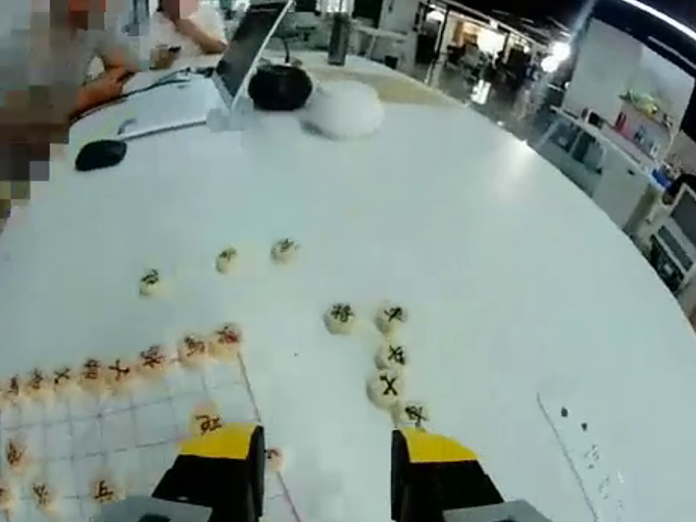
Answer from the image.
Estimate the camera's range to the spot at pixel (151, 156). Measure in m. 0.415m
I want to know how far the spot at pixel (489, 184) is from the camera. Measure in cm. 50.9cm
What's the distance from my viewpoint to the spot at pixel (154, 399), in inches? 7.2in
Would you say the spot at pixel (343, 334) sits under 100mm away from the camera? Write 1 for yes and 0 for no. 0
